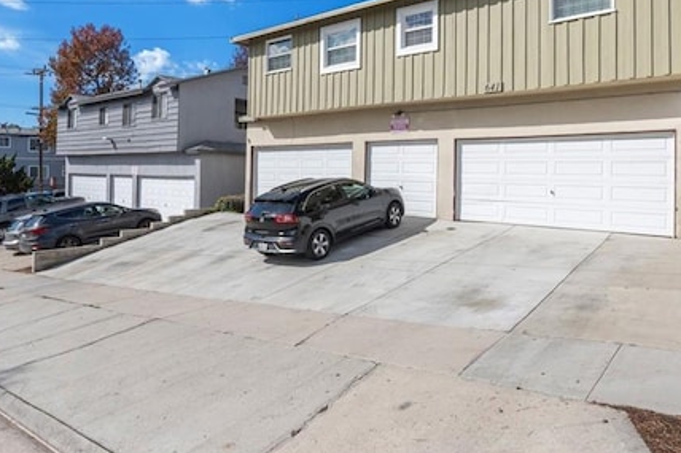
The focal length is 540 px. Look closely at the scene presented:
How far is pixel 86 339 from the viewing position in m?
7.75

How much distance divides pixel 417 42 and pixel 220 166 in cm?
1096

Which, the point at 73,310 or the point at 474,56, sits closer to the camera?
the point at 73,310

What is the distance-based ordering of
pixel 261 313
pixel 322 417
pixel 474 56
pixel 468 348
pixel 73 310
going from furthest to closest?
pixel 474 56
pixel 73 310
pixel 261 313
pixel 468 348
pixel 322 417

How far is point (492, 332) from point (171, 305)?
18.1 ft

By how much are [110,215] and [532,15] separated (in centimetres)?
1428

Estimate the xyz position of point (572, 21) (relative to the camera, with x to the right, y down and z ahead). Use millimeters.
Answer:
(4920, -4359, 10794)

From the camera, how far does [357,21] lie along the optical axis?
14.7 metres

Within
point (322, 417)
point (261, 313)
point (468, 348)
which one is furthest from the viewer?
point (261, 313)

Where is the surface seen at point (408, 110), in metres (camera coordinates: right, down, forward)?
(1.81, -3.08, 13.95)

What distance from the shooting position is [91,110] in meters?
27.7

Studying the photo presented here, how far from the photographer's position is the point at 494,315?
6.68 metres

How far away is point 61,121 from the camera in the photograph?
3032cm

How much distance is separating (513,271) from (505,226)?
12.3 feet

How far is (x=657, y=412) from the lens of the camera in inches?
149

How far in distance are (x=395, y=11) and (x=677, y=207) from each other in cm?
839

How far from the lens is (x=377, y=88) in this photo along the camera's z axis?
1419cm

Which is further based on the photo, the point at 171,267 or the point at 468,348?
the point at 171,267

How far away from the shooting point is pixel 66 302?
34.0 ft

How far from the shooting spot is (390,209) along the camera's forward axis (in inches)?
509

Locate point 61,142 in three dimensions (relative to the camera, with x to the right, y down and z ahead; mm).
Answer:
(-14702, -4543, 29768)

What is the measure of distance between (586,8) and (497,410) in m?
9.69

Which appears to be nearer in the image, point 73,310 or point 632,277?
point 632,277
